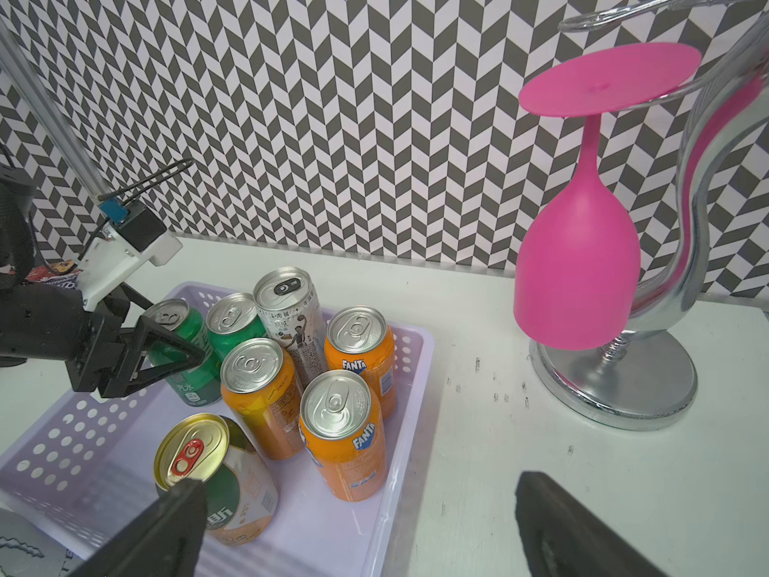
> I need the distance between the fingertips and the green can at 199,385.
31.7 cm
